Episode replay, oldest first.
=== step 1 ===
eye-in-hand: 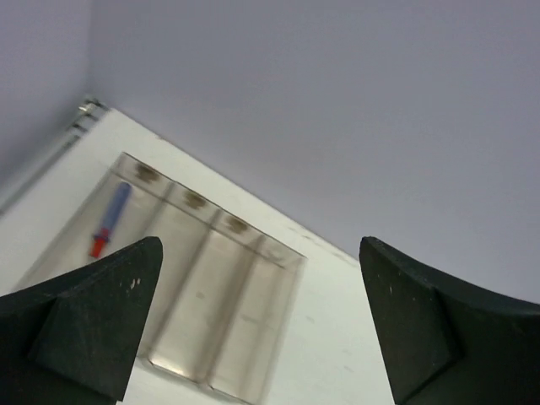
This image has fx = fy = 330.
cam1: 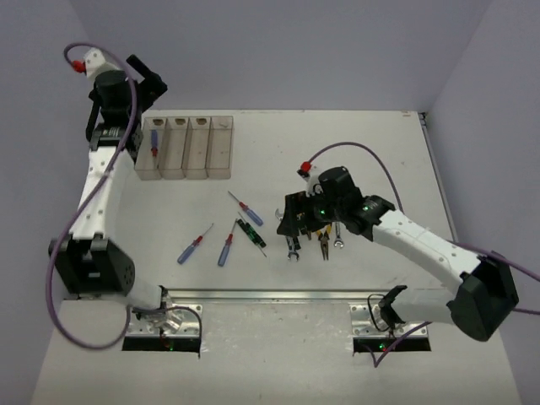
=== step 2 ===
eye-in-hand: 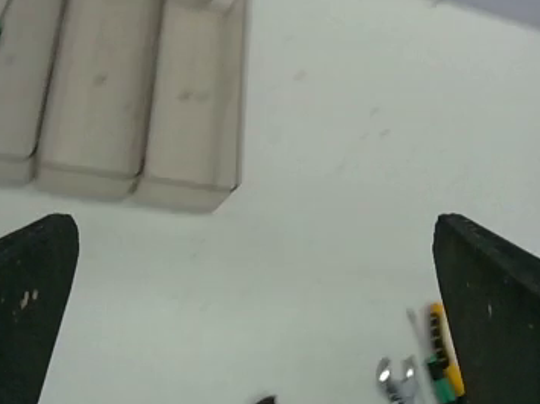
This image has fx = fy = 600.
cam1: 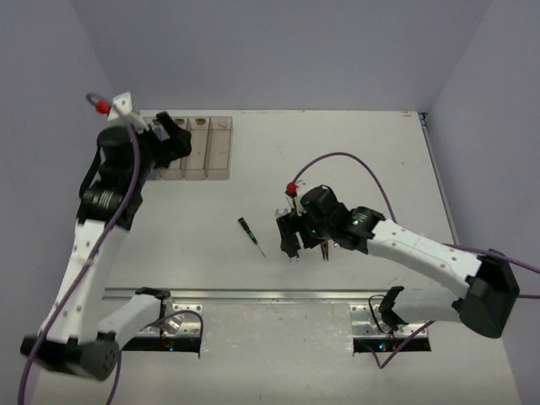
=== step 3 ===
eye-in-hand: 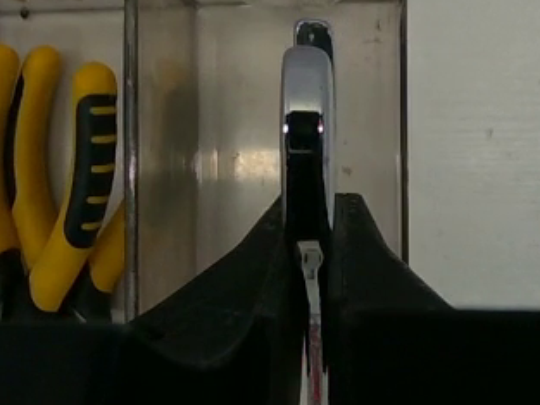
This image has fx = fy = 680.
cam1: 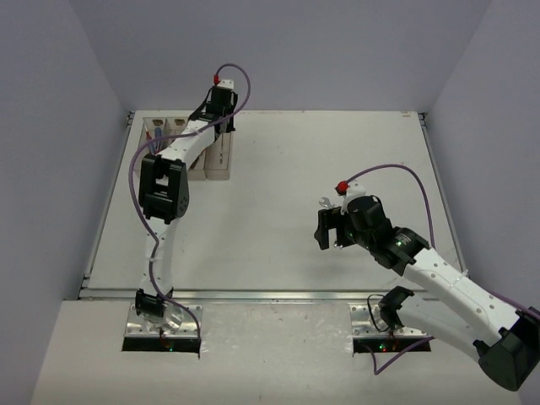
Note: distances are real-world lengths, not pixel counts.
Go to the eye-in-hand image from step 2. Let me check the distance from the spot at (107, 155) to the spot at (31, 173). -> 2.8 inches.
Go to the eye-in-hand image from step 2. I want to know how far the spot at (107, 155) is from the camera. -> 19.9 inches.
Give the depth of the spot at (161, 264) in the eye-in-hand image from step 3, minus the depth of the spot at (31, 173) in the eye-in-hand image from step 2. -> -9.3 inches.
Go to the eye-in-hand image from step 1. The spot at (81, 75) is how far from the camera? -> 19.1 inches.
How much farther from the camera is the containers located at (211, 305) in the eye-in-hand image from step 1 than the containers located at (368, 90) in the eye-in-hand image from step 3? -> 10.0 inches.
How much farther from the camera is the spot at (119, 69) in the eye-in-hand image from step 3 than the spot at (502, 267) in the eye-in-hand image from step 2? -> 5.9 inches.
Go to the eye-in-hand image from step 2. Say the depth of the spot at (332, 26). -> 25.4 inches.
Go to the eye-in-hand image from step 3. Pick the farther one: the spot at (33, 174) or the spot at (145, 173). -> The spot at (33, 174).
